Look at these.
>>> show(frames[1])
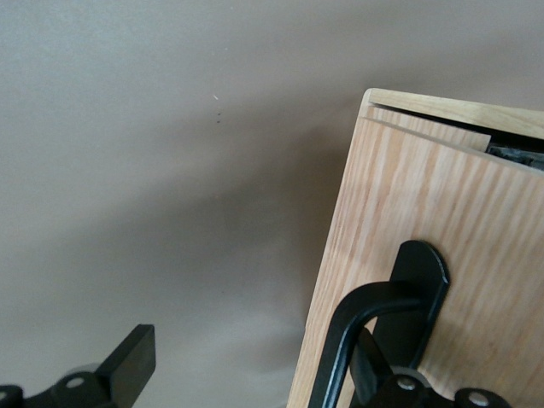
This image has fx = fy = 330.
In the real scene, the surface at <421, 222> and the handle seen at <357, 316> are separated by five centimetres, point to point.
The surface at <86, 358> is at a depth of thirty-nine centimetres.
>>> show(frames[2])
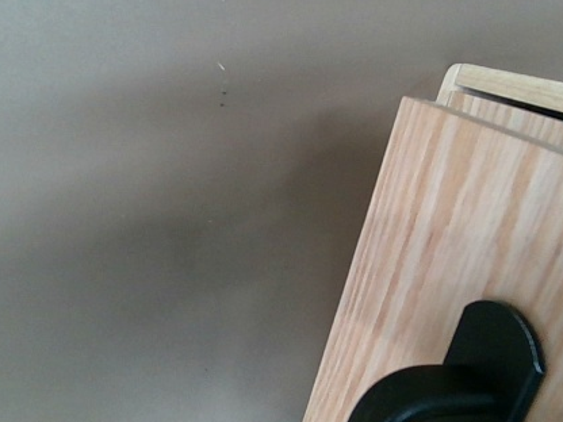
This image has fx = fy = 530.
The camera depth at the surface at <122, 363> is thirty-eight centimetres.
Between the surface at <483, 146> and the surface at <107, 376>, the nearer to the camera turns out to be the surface at <483, 146>.
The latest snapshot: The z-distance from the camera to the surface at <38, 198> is thirty-two centimetres.
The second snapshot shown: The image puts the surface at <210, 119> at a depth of thirty-four centimetres.
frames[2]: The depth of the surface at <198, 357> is forty centimetres.
